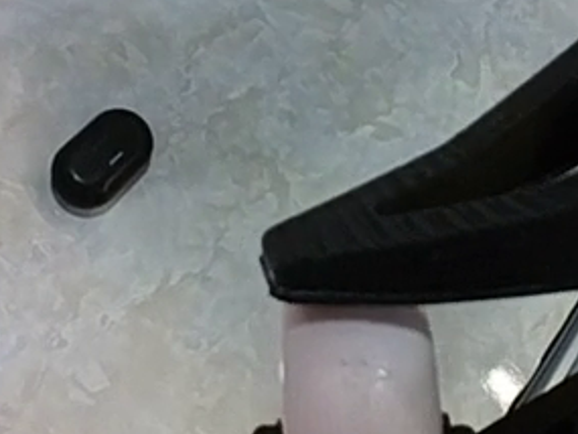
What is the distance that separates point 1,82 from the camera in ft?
1.252

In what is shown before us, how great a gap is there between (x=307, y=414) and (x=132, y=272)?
0.308m

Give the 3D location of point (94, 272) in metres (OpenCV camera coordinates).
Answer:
(-0.107, 0.032, 0.371)

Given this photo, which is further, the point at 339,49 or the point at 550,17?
the point at 550,17

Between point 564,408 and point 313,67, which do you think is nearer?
point 564,408

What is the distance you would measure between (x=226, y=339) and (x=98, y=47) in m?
0.194

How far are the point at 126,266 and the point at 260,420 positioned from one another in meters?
0.113

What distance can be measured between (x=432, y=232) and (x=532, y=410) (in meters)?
0.077

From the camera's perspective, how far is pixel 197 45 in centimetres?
44.7

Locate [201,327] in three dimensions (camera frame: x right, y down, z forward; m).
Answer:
(-0.049, 0.063, 0.386)

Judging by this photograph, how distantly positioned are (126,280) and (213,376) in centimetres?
7.1

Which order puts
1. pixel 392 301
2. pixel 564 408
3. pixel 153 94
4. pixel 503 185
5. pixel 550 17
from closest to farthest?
pixel 392 301, pixel 503 185, pixel 564 408, pixel 153 94, pixel 550 17

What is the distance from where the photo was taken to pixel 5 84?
38.2 cm

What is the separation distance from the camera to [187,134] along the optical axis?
422 mm

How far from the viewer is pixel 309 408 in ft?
0.281

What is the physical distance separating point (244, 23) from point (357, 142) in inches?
4.54

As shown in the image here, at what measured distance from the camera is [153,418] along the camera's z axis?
35.8 cm

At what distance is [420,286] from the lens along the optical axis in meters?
0.078

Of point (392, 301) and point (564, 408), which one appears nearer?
point (392, 301)

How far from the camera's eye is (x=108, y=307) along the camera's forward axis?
36.8 centimetres

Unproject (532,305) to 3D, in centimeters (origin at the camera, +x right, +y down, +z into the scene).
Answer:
(17.7, 6.9, 48.6)

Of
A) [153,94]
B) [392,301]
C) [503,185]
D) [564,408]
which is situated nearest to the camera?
[392,301]

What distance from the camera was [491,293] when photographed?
0.250 feet
